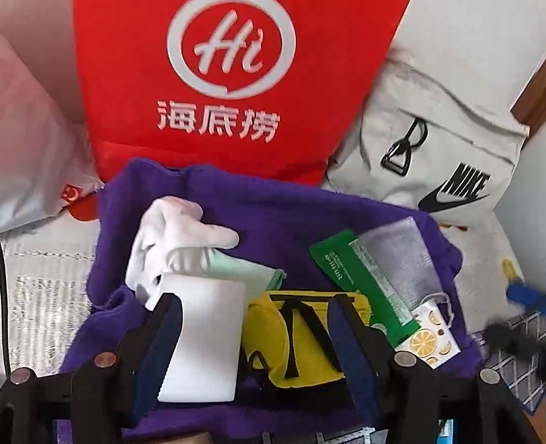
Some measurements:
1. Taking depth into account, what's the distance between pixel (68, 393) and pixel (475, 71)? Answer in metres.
0.586
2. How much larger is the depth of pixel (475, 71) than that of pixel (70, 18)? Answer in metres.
0.174
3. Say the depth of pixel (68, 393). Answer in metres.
0.059
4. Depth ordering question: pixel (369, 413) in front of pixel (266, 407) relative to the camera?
yes
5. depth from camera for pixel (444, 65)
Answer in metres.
0.268
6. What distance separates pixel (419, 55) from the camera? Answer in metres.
0.248
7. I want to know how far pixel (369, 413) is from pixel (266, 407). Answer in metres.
0.128
